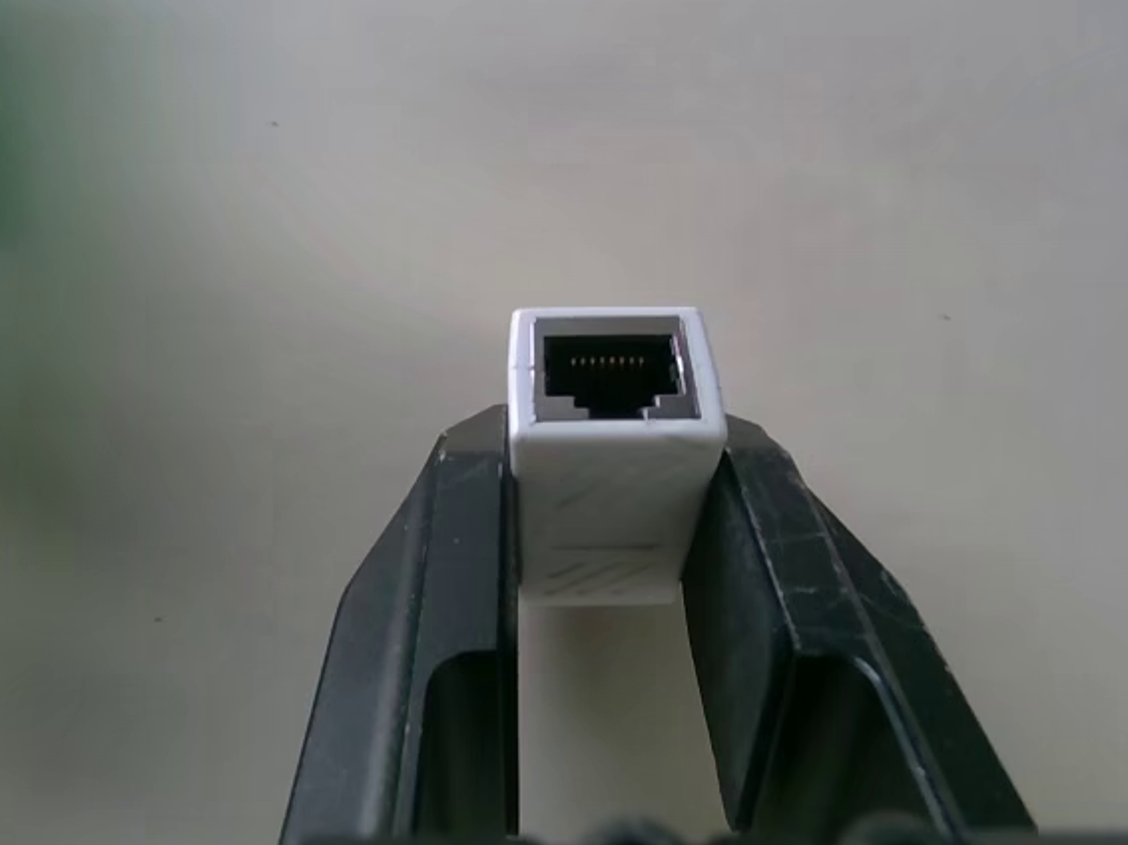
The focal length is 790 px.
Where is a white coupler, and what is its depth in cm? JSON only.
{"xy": [612, 443], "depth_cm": 7.5}
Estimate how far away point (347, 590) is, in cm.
6.7
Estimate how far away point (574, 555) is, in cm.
8.5
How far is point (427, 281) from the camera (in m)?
0.120
